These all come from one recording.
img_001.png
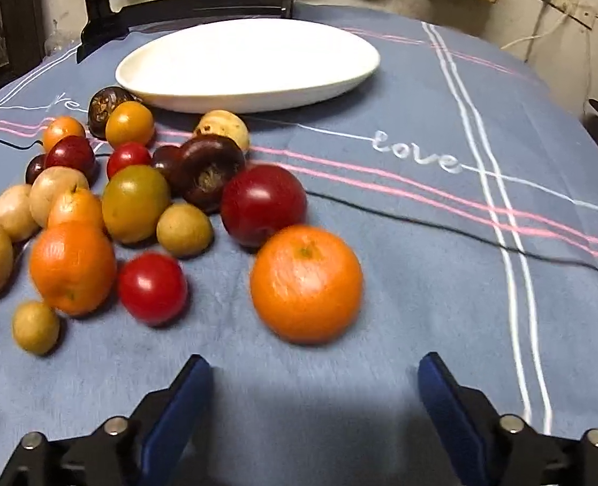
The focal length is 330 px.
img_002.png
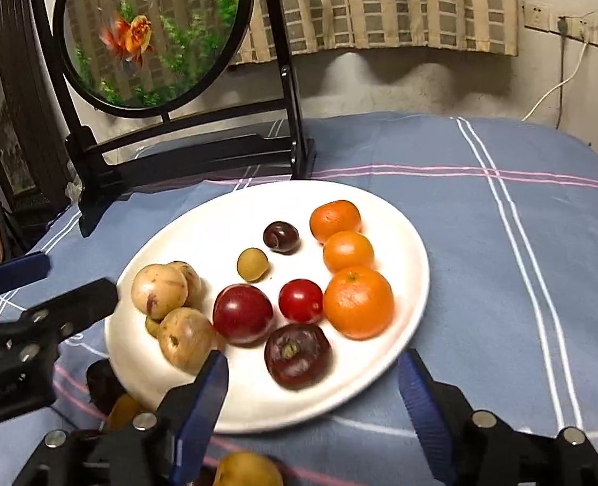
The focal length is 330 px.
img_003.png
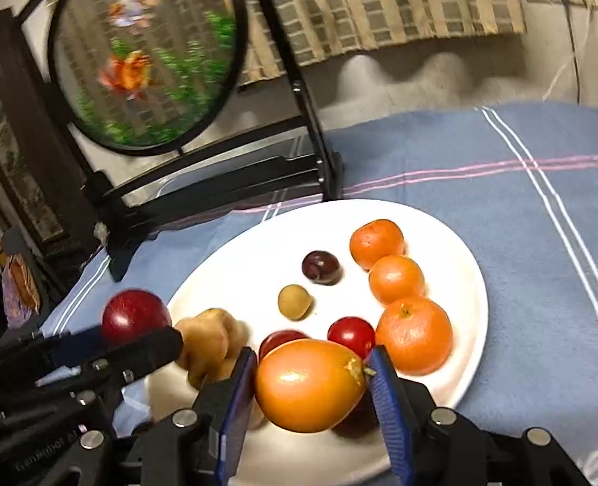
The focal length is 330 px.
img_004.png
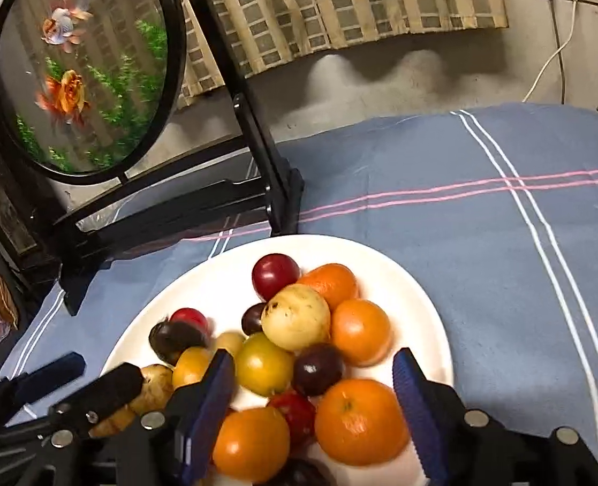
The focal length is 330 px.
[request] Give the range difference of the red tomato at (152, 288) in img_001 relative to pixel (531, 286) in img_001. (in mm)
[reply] -27
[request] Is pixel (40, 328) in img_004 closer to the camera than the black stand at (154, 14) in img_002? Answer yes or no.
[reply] No
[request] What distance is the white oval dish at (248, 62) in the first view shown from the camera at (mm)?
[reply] 312
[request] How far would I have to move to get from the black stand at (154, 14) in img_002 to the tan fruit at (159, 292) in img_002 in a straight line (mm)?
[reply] 336
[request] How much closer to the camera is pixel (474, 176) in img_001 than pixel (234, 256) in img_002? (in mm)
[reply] 98
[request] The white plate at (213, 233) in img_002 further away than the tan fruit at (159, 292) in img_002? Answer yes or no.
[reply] Yes
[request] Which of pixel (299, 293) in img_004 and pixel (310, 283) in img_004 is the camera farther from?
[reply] pixel (310, 283) in img_004
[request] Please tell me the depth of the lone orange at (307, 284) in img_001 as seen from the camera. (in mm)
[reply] 115
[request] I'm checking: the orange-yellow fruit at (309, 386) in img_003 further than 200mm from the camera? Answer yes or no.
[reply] No
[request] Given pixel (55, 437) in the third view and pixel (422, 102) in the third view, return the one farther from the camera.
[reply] pixel (422, 102) in the third view
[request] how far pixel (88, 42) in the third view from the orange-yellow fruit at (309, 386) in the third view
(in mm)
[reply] 455
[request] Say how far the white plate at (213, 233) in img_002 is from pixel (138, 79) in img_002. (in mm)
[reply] 243
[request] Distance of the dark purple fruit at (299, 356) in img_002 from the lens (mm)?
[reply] 182
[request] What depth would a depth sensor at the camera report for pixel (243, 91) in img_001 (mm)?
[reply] 200
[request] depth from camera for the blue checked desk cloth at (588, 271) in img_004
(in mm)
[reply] 157
